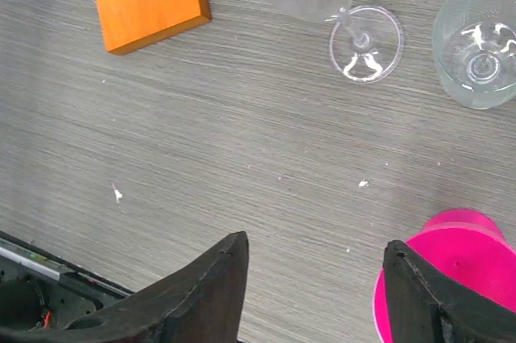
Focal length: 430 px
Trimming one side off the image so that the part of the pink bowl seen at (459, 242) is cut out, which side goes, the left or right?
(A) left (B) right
B
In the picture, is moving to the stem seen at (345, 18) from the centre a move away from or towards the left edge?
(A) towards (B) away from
B
